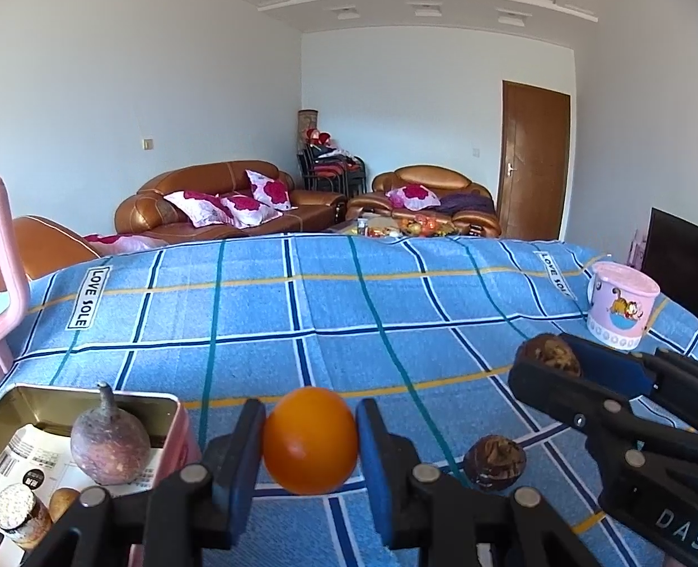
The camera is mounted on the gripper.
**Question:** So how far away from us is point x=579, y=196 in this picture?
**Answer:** 336.9 centimetres.

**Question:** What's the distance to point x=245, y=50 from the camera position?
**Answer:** 297.1 centimetres.

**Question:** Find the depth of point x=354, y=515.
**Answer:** 14.9 centimetres.

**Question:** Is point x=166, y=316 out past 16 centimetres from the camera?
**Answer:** Yep.

